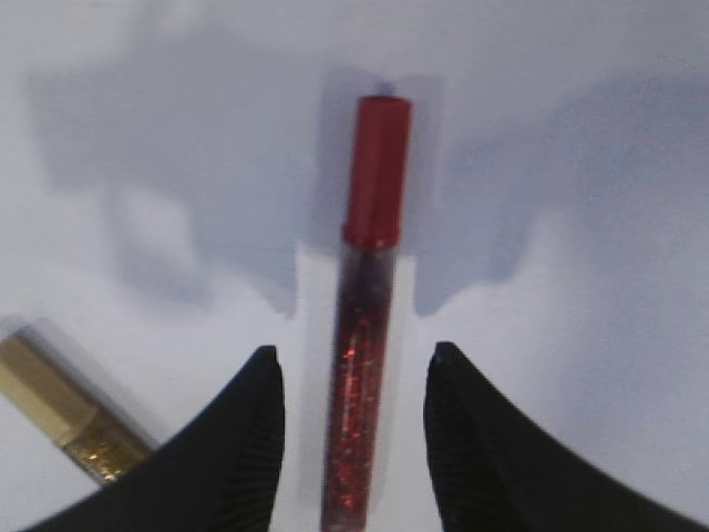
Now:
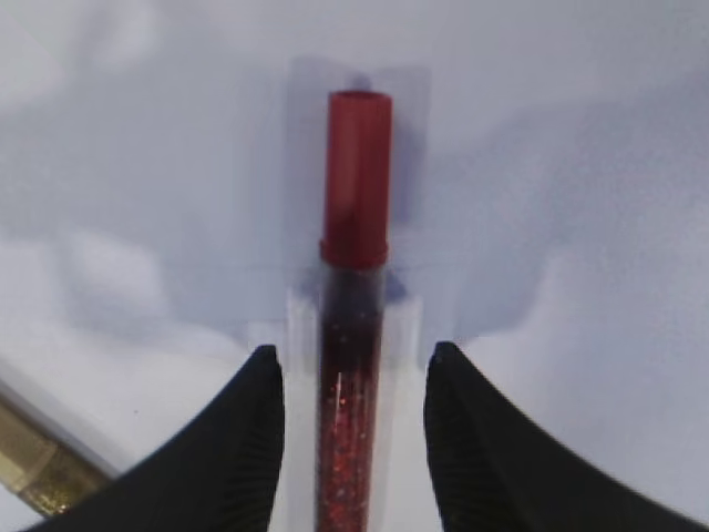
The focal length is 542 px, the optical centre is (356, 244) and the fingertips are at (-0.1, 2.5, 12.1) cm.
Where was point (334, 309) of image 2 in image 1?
[350, 284]
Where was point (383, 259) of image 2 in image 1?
[396, 241]
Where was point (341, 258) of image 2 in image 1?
[359, 241]
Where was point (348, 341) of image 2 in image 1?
[362, 312]
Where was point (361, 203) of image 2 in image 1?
[379, 194]
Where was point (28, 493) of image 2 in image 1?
[71, 448]
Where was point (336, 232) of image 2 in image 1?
[356, 218]
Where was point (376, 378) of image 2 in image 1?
[384, 348]
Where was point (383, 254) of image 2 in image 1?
[396, 237]
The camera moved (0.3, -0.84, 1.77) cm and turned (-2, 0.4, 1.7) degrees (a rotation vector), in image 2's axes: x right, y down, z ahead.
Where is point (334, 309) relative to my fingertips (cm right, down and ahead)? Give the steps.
Match in image 1: (350, 284)
Lens distortion: small
Without the rotation = (350, 284) rotated by (2, -0.4, -1.7) degrees = (347, 265)
Shift in y = 265 - 309 = -44 px
Pixels from centre = 265 - 244 = 21 px
Depth = (focal length · move down - pixels from centre · move ahead) / shift = (542 · (-0.84) - 21 · 1.77) / (-44) = (-455.28 - 37.17) / (-44) = -492.45 / (-44) = 11.2 cm
Right of the camera = (x - centre x) · depth / focal length = (334 - 356) · 11.2 / 542 = -0.5 cm
Down from the camera = (y - centre y) · depth / focal length = (309 - 244) · 11.2 / 542 = 1.3 cm
Offset = (right, down, depth) - fingertips = (-0.5, 1.3, 11.2) - (-0.1, 2.5, 12.1) = (-0.4, -1.2, -0.9) cm
Would closing now pinch that exact spot? maybe
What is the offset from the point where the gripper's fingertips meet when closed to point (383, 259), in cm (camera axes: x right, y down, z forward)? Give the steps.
Match in image 1: (396, 241)
Lens distortion: small
Without the rotation = (396, 241) rotated by (2, -0.4, -1.7) degrees = (392, 221)
Shift in y = 221 - 259 = -38 px
Pixels from centre = 221 - 244 = -23 px
Depth = (focal length · move down - pixels from centre · move ahead) / shift = (542 · (-0.84) - (-23) · 1.77) / (-38) = (-455.28 - (-40.71)) / (-38) = -414.57 / (-38) = 10.9 cm
Right of the camera = (x - centre x) · depth / focal length = (383 - 356) · 10.9 / 542 = 0.5 cm
Down from the camera = (y - centre y) · depth / focal length = (259 - 244) · 10.9 / 542 = 0.3 cm
Offset = (right, down, depth) - fingertips = (0.5, 0.3, 10.9) - (-0.1, 2.5, 12.1) = (0.6, -2.2, -1.2) cm
Would closing now pinch that exact spot? no
